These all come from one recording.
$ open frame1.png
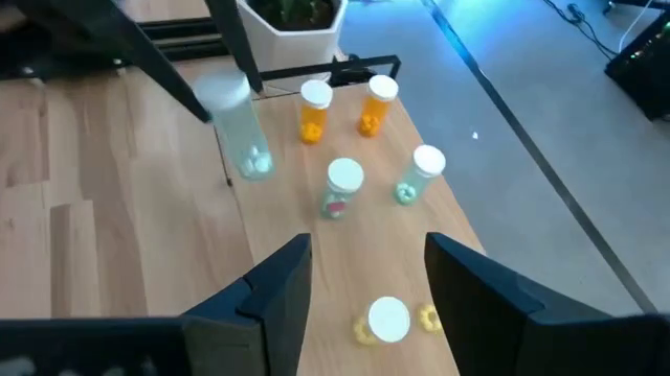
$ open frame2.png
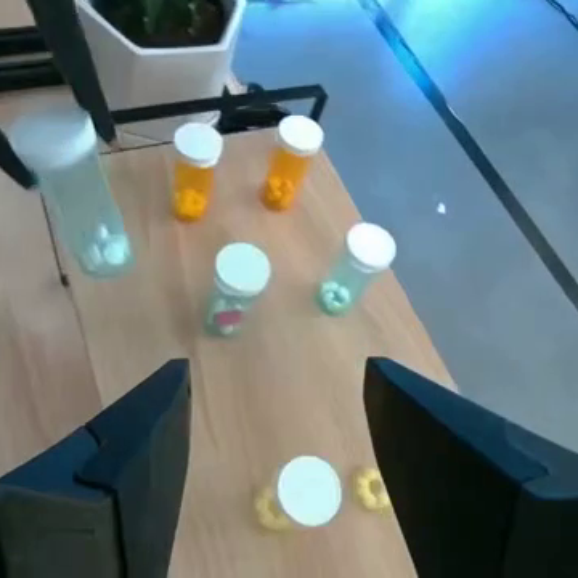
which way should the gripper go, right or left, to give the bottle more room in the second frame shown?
right
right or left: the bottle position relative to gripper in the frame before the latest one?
left
